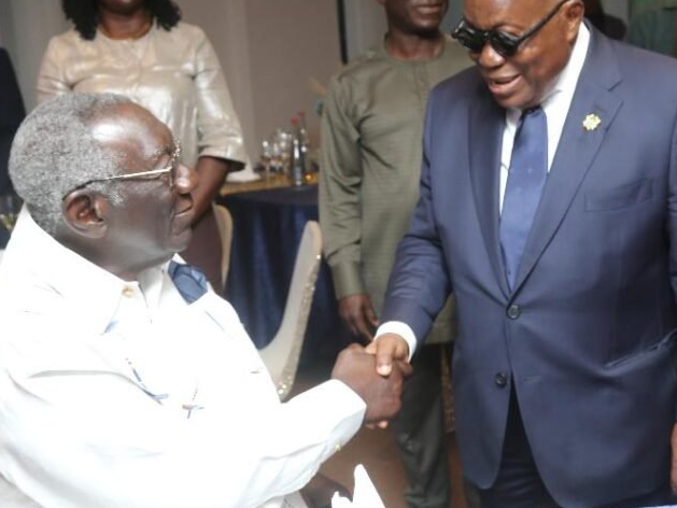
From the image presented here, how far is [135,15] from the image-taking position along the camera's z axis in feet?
12.3

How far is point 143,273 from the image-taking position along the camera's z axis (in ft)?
6.39

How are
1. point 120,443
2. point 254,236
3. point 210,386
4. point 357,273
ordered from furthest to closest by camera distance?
point 254,236 > point 357,273 > point 210,386 > point 120,443

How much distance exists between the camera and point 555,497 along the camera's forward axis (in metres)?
2.17

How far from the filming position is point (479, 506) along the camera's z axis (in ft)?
8.03

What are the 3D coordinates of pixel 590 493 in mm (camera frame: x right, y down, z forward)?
(511, 486, 2159)

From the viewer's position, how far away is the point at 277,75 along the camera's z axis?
24.9 ft

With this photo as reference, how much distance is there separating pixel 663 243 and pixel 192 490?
1072 millimetres

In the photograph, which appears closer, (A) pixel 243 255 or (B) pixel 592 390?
(B) pixel 592 390

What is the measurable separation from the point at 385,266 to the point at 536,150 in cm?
128

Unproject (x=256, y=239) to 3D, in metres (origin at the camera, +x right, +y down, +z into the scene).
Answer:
(-0.40, -0.07, 5.19)

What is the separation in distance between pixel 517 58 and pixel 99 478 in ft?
3.58

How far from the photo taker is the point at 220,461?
63.7 inches

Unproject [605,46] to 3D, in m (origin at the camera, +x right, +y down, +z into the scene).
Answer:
(0.54, -0.42, 2.15)

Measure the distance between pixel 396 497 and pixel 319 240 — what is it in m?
1.26

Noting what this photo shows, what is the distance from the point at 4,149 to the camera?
459 cm

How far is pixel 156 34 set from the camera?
12.3 ft

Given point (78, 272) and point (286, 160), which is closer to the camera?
point (78, 272)

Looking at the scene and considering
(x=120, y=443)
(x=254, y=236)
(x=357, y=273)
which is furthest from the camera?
(x=254, y=236)

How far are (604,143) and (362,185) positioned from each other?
143 centimetres

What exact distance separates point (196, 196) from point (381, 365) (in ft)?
5.23

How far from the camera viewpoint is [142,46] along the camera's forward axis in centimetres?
371

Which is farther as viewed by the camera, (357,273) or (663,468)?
(357,273)
